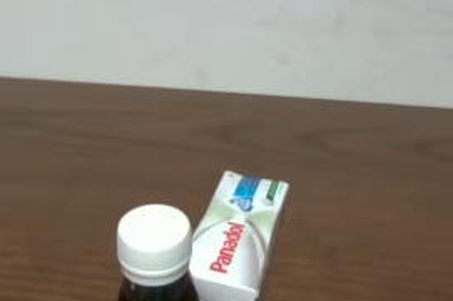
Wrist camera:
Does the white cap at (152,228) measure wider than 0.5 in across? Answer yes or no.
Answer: Yes
